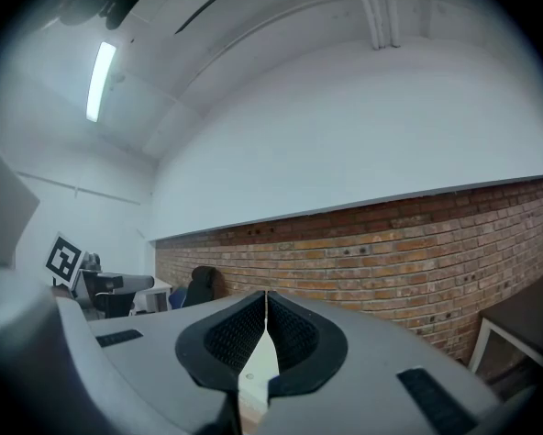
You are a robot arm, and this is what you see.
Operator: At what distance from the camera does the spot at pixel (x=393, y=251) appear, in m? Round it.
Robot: 0.55 m
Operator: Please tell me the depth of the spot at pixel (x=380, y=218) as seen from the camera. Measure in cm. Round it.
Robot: 62 cm
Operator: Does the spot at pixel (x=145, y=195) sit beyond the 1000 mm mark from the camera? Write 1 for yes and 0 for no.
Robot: 1
